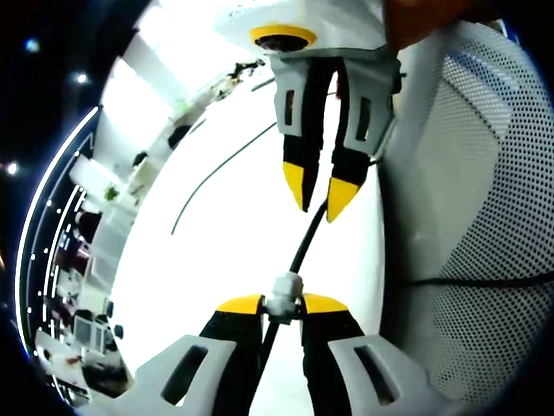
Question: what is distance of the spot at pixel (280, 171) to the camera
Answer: 14.6 inches

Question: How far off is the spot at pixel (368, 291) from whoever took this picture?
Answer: 7.0 inches

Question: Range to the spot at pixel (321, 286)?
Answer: 8.3 inches

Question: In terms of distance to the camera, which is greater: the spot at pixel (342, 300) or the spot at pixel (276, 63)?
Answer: the spot at pixel (342, 300)

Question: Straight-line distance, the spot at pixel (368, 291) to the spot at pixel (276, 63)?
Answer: 9.2 inches

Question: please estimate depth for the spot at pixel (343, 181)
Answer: 4.6 inches

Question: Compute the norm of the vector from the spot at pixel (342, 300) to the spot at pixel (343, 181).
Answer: 5.8 inches

